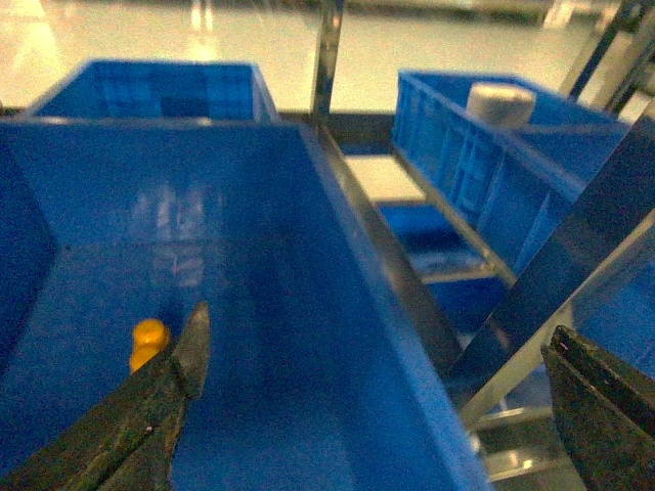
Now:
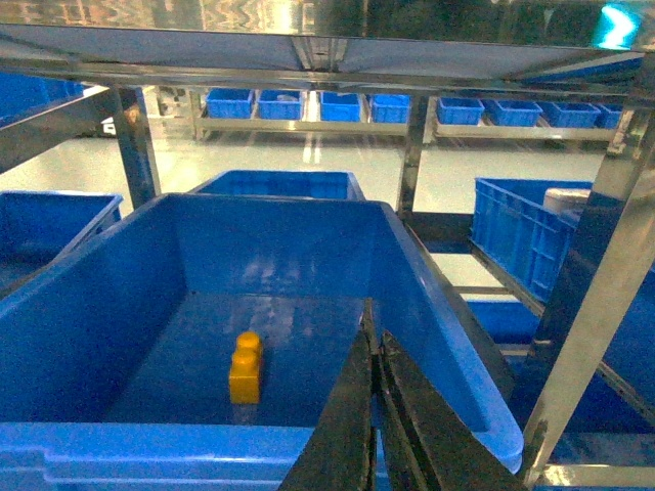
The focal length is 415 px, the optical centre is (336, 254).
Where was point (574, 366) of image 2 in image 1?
[531, 359]
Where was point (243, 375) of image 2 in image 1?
hidden
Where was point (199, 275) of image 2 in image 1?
[70, 226]
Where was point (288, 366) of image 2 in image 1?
hidden
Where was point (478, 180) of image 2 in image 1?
[401, 75]
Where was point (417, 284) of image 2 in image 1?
[357, 271]
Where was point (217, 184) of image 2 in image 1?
[77, 87]
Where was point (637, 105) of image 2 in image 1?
out of view
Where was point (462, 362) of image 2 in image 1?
[428, 415]
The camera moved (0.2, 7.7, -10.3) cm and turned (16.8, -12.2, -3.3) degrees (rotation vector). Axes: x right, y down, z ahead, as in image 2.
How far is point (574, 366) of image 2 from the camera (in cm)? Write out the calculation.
Same point in image 1: (531, 359)
Lens distortion: small
Corrected for the turn = (531, 359) rotated by (-16.8, 12.2, 3.3) degrees = (682, 552)
Disparity in y = 552 − 366 = 186 px
Pixels from centre = 552 − 254 = 298 px
Depth = (focal length × move down − pixels from centre × move ahead) / disparity = (415 × 7.7 − 298 × (-10.3)) / 186 = (3195.5 − (-3069.4)) / 186 = 6264.9 / 186 = 33.7 cm
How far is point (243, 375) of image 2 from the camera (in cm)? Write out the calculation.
Same point in image 1: hidden, so can't triangulate
Depth ≈ 44.7 cm
